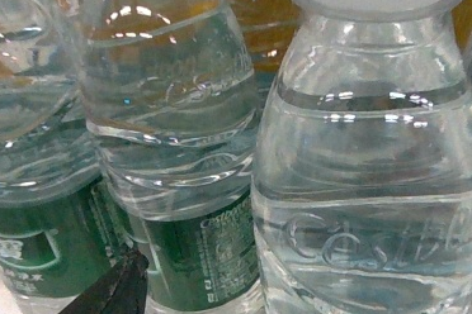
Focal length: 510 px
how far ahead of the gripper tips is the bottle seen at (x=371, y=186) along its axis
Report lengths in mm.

8 mm.

